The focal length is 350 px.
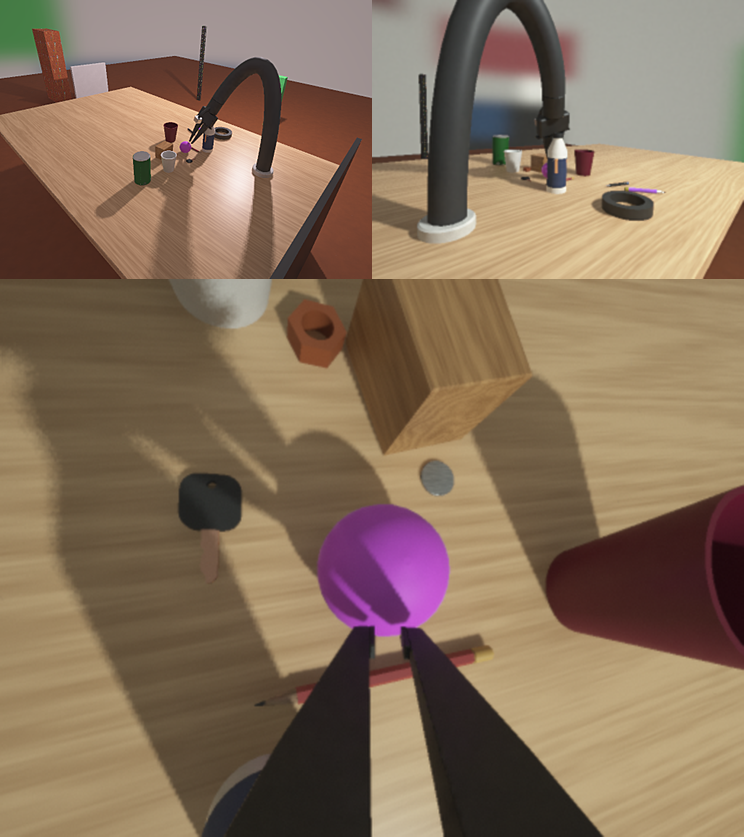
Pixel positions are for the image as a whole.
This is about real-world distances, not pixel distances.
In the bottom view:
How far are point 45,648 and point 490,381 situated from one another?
20.8cm

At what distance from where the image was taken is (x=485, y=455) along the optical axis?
213 mm

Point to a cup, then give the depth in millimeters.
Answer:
(662, 583), 141 millimeters

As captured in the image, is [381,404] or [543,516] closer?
[381,404]

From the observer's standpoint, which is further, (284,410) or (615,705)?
(615,705)

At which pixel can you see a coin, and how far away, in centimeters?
[436, 478], 19.9 centimeters

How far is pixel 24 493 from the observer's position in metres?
0.146

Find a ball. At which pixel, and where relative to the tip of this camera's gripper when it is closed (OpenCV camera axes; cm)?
(382, 568), offset (-0.2, -2.3, -0.4)

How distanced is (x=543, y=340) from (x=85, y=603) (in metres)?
0.301

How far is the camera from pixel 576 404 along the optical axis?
240mm

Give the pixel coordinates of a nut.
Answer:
(317, 323)

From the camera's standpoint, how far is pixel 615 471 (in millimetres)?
242

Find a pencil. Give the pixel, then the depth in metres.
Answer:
[386,674], 0.170 metres

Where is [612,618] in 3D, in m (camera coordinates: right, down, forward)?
(0.115, 0.029, 0.169)

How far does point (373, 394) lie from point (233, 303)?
0.075 metres

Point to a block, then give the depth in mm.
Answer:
(433, 358), 138 mm

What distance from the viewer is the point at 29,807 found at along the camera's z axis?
0.435ft

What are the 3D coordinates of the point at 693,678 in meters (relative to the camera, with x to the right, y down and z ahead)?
(0.214, 0.080, 0.235)

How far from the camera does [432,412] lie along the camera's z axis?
0.157 metres

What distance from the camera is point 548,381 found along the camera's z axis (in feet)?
0.774

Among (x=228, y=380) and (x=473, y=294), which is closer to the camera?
(x=473, y=294)

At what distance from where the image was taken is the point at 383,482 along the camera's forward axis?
19.2 cm

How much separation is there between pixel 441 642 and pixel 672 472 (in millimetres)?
221
